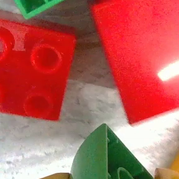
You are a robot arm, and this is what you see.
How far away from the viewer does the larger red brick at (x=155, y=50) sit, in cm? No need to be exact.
The larger red brick at (x=155, y=50) has a depth from the camera of 7 centimetres.

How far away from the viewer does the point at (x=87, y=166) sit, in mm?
The depth of the point at (x=87, y=166) is 72 millimetres.

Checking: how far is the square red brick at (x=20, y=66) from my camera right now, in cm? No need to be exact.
Seen from the camera, the square red brick at (x=20, y=66) lies at a depth of 8 centimetres.

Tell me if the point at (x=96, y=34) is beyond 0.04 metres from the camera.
Yes

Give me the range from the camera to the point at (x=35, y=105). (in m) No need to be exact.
The distance from the camera to the point at (x=35, y=105) is 0.08 metres.

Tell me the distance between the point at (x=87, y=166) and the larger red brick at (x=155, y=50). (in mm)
As the crow flies, the point at (x=87, y=166) to the larger red brick at (x=155, y=50) is 39 millimetres.

